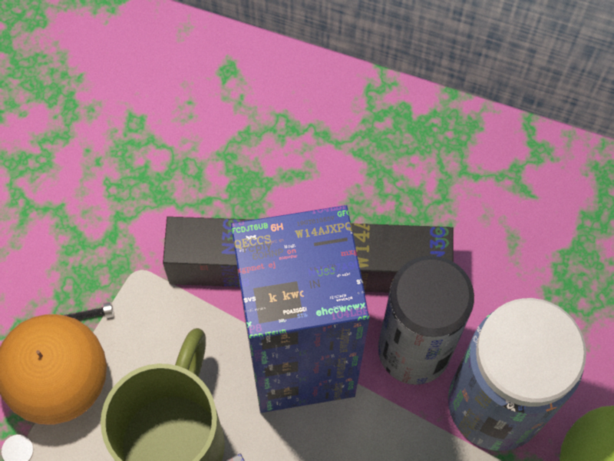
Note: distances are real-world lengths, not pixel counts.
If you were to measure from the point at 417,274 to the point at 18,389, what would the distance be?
276 millimetres

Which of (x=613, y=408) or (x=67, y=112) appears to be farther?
(x=67, y=112)

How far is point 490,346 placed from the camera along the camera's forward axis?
0.735m

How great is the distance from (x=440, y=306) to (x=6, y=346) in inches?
11.60

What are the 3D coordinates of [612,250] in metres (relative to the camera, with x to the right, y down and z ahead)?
(0.228, 0.015, 0.913)

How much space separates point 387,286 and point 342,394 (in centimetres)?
8.7

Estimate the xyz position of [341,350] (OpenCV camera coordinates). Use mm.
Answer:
(21, 73, 745)

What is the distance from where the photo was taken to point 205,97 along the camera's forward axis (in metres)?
0.957

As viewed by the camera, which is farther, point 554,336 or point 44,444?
point 44,444

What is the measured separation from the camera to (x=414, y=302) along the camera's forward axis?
2.486ft

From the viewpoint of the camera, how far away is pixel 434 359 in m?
0.810

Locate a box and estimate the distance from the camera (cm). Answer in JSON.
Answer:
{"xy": [302, 306], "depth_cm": 69.0}

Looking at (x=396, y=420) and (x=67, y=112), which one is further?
(x=67, y=112)

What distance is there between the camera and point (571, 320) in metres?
0.741

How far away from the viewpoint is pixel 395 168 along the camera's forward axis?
936mm

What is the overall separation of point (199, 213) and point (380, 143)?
0.491ft

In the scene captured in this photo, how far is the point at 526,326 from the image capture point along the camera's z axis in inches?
29.10

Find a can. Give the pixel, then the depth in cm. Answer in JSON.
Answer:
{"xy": [424, 319], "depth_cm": 75.4}

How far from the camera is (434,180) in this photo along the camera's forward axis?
36.71 inches
